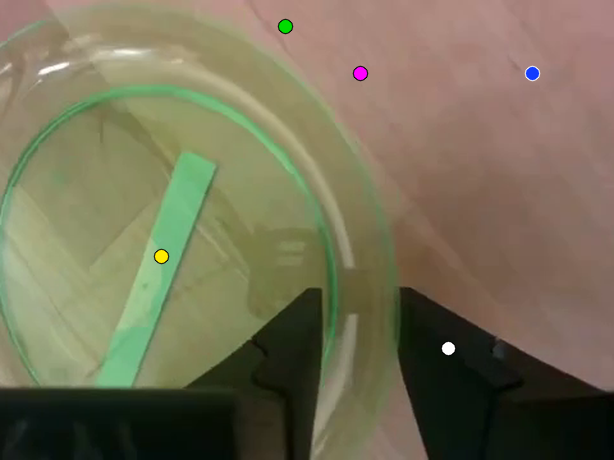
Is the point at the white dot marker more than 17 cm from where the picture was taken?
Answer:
No.
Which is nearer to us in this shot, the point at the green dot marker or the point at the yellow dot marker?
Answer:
Pretty sure it's the point at the green dot marker.
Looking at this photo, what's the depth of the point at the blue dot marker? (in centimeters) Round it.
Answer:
Somewhere near 10 cm.
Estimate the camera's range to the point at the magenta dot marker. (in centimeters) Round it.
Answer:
Roughly 11 cm from the viewpoint.
